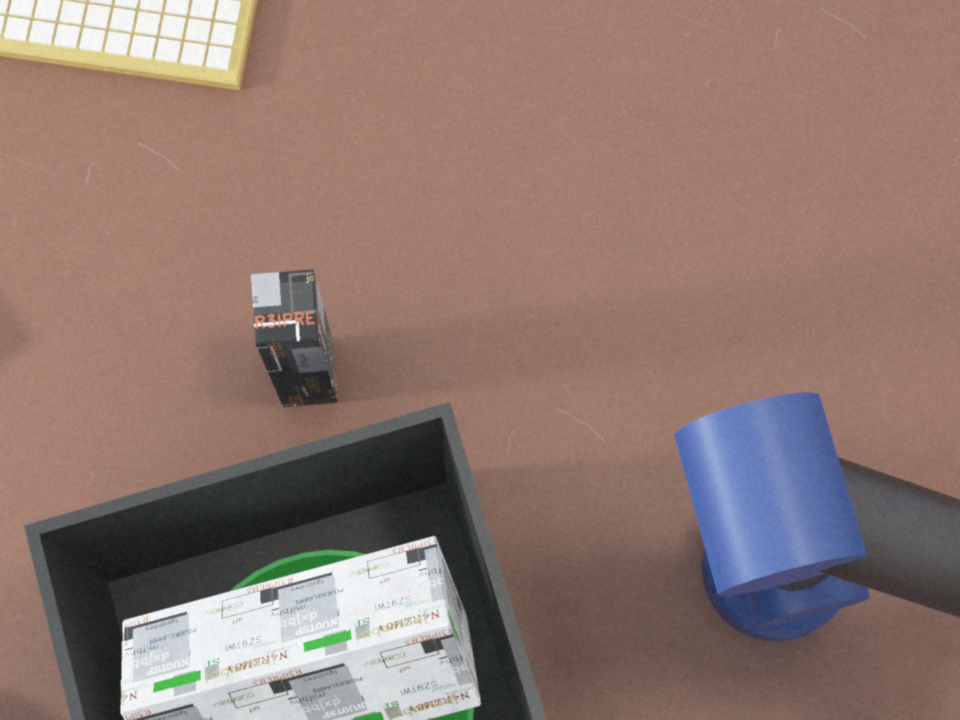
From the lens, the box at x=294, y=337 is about 1.18 metres away.
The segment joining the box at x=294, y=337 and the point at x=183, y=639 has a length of 0.21 metres.
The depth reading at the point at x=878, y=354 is 1.36 metres.
